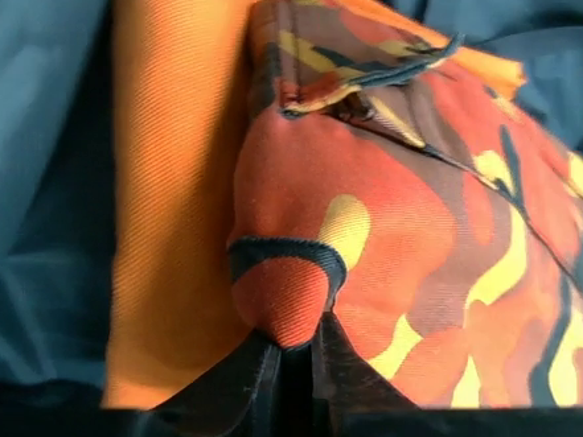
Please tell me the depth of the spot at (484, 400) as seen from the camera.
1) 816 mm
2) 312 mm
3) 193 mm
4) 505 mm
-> 3
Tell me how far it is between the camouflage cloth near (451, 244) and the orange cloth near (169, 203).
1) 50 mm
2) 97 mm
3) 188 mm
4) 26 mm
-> 2
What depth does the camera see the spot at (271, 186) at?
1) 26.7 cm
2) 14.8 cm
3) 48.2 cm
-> 2
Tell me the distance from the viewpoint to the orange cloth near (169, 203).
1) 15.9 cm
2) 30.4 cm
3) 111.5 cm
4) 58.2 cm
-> 1
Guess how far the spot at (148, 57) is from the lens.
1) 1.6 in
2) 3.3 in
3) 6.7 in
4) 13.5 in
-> 3
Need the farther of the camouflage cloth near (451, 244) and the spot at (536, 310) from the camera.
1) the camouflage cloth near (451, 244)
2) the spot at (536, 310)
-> 2
